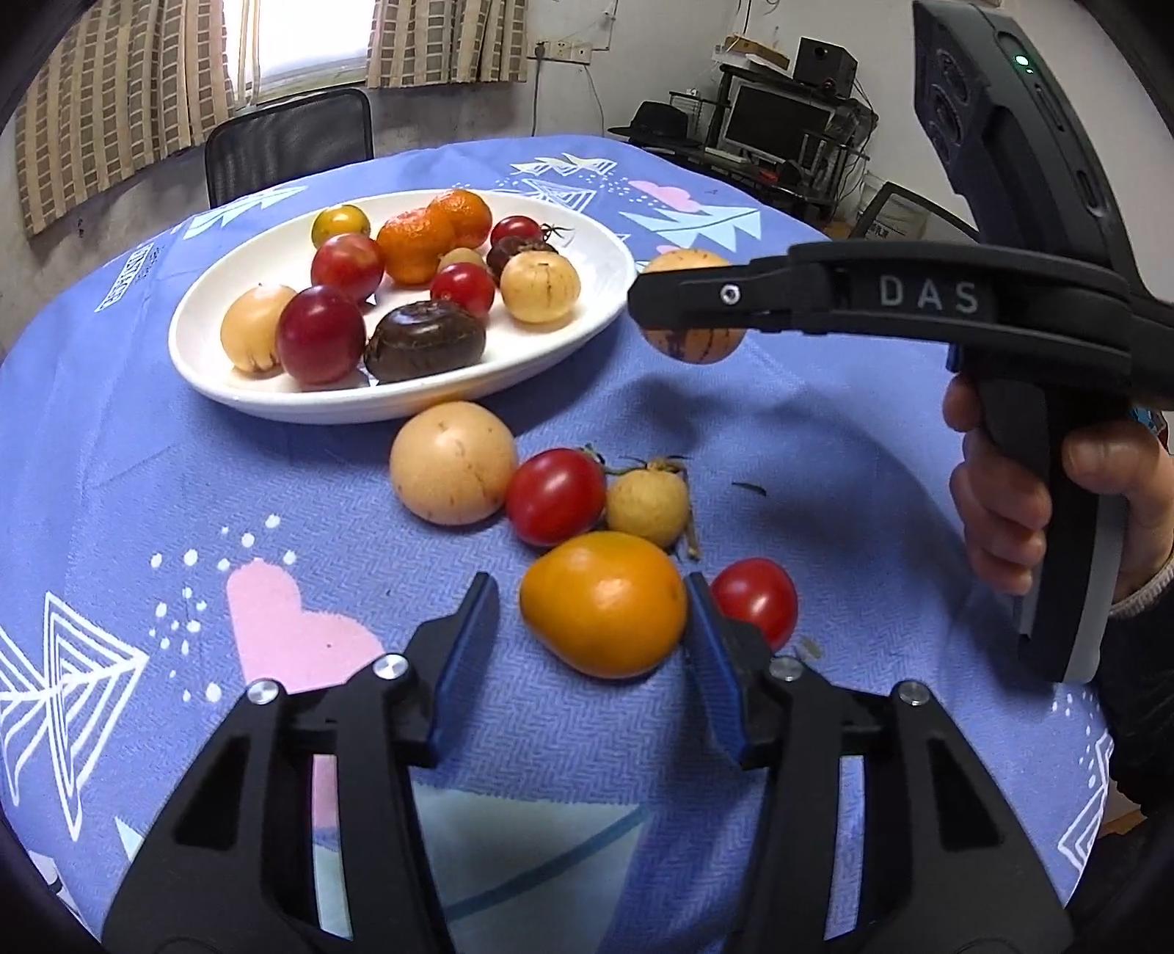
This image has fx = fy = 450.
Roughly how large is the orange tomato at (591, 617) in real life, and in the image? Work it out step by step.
Physical span ~ 3.7 cm
Opposite edges: (555, 655), (660, 549)
Apparent span = sqrt((660 - 555)**2 + (655 - 549)**2) = 149 px
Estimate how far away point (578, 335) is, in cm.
15.9
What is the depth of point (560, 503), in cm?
12.7
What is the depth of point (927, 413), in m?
0.223
